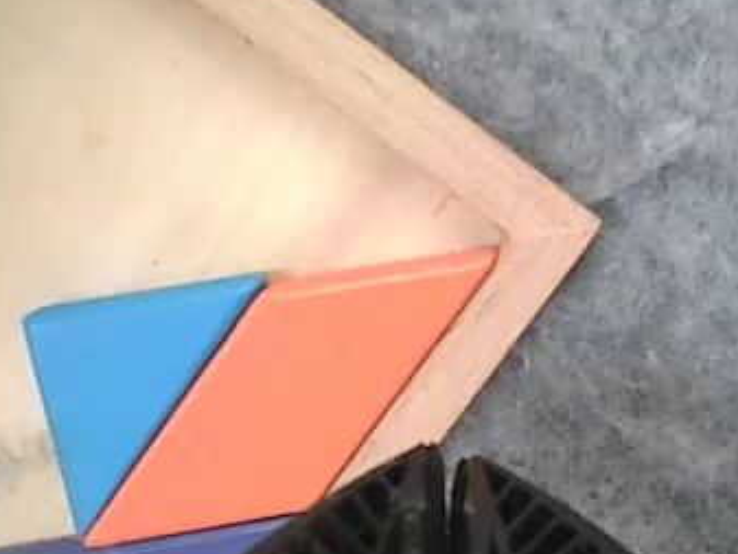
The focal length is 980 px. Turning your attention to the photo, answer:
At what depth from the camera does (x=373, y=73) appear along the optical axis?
0.151 meters

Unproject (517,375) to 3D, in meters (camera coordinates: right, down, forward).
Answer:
(0.024, 0.016, 0.160)

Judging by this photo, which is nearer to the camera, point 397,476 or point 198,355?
point 397,476

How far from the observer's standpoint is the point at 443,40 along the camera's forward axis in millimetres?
152

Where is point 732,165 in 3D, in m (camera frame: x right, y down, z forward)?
(0.058, -0.018, 0.154)

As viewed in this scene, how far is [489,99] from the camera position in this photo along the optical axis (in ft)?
0.503

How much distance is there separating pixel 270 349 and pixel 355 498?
1.45 inches

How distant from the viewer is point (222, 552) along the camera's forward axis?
15.5 centimetres

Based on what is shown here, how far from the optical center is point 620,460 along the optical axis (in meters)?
0.161

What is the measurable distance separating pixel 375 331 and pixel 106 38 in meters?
0.057

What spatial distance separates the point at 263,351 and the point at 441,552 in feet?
0.142

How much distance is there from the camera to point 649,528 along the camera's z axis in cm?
16.3

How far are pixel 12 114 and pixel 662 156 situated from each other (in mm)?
97

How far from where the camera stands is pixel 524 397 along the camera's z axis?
0.526 ft

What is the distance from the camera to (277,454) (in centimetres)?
15.2

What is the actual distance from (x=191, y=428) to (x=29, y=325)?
27 mm

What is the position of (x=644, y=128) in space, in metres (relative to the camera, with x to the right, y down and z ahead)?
(0.043, -0.024, 0.153)

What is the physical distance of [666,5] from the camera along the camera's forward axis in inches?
5.93

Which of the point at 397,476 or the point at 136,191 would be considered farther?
the point at 136,191
